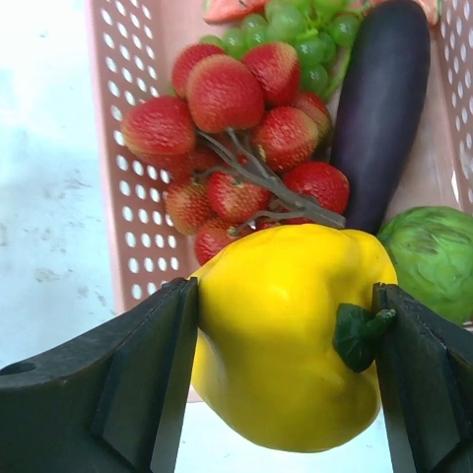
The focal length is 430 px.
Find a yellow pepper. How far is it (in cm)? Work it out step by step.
Location: (272, 335)
Edges: (272, 448), (301, 224)
Apparent size = sqrt((301 - 272)^2 + (448 - 224)^2) = 226 px
Actual size ≈ 6.9 cm
Depth = focal length * actual size / apparent size = 430 * 6.9 / 226 = 13.1 cm
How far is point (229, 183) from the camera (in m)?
0.23
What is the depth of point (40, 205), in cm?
33.5
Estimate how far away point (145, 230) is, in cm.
25.4
